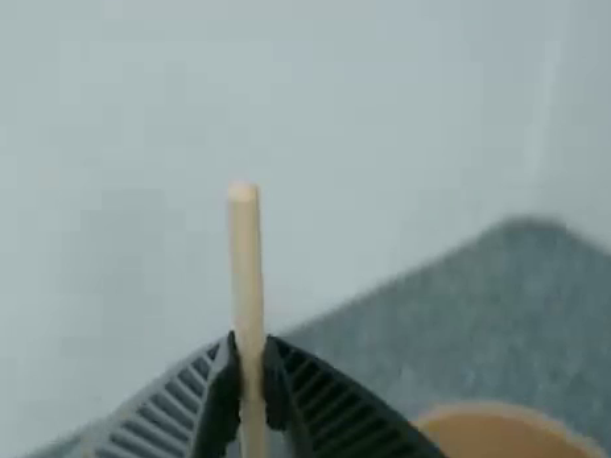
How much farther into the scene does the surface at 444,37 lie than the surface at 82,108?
about 15.9 cm
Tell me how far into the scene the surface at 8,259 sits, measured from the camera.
about 34.8 cm
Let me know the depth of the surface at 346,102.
about 46.3 cm
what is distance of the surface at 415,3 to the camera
about 46.3 cm
